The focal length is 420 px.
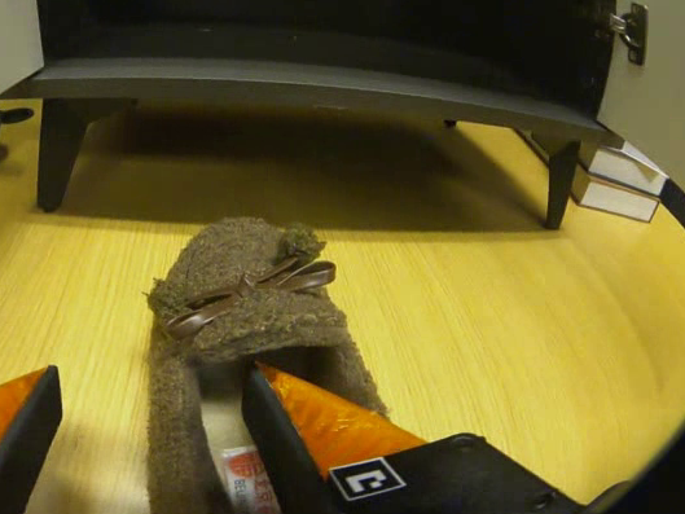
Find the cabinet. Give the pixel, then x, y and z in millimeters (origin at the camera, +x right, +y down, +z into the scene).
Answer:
(303, 83), at (-15, -104, 205)

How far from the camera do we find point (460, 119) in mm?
243

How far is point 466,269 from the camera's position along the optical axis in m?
0.302

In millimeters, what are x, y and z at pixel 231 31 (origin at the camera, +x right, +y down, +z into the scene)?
(-85, -230, 314)

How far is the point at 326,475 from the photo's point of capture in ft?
0.290

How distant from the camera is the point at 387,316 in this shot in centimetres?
25.0

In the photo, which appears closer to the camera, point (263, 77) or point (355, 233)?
point (263, 77)

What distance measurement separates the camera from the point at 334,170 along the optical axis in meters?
0.372

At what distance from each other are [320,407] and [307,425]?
1.2 centimetres

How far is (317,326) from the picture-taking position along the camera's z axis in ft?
0.481

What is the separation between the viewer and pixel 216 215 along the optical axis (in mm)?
286

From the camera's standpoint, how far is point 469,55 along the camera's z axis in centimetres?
44.7

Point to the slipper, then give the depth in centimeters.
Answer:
(238, 310), 14.4 centimeters

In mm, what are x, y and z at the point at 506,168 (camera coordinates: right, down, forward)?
(206, -104, 463)

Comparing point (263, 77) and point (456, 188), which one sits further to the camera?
point (456, 188)

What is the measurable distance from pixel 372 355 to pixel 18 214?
269 millimetres

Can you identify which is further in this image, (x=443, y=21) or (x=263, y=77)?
(x=443, y=21)

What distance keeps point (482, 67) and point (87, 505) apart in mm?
495

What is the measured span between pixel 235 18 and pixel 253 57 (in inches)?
8.06

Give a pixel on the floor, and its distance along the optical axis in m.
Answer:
(510, 335), 0.259 m
